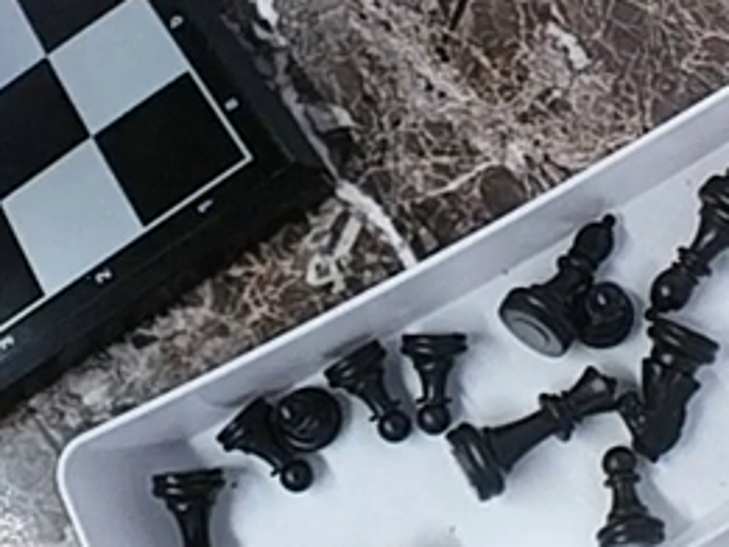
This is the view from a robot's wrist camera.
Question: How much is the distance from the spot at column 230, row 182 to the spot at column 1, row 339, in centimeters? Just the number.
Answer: 7.3

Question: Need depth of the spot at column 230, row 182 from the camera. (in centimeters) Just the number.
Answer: 23.7

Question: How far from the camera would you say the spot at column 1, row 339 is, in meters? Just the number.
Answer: 0.236

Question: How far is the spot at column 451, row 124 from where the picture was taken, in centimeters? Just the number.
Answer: 24.9

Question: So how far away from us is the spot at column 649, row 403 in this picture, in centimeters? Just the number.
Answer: 21.4

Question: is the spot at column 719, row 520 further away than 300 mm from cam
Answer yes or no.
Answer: no

